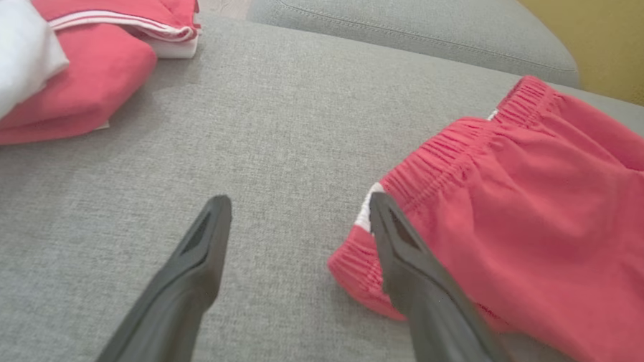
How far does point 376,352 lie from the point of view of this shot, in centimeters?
13.6 centimeters.
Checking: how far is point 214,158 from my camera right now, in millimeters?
182 millimeters.
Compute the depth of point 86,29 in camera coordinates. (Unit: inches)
7.0 inches.
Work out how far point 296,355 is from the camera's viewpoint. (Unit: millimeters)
129 millimeters.
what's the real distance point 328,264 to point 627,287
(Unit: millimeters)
127 millimeters.
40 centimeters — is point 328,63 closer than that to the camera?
Yes.
